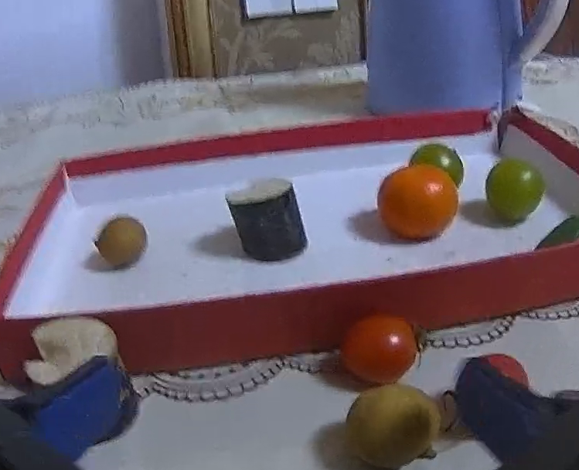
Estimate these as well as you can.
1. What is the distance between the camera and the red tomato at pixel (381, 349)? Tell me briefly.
That's 201 mm.
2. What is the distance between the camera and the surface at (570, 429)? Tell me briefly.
That's 81 mm.
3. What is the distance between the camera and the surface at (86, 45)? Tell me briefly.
That's 925 mm.
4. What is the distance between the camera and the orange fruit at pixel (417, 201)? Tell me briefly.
That's 290 mm.
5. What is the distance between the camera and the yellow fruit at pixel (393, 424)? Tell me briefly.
That's 164 mm.
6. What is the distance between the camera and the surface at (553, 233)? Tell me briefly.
That's 245 mm.
